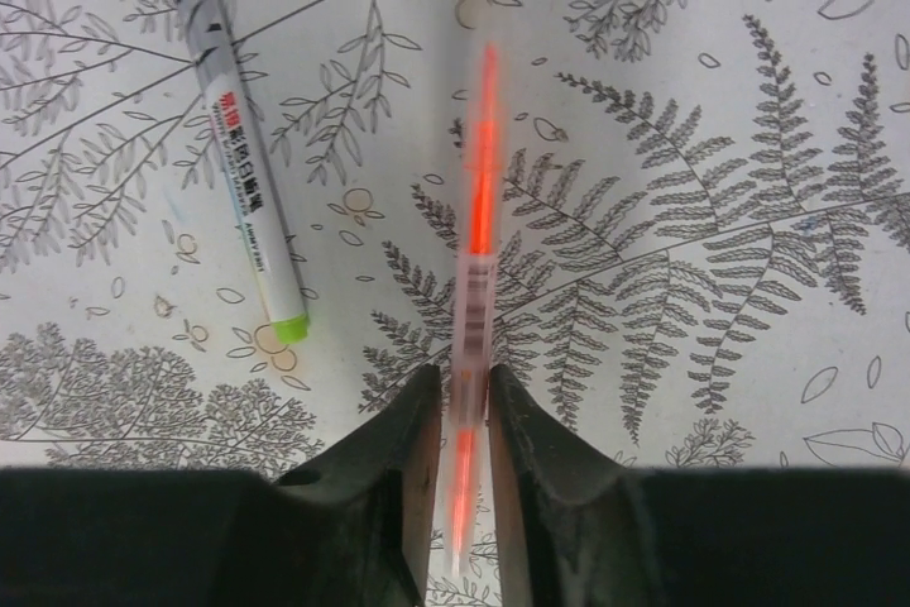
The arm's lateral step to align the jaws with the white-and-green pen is 0.058 m to the left.
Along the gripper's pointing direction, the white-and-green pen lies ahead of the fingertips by 0.042 m.
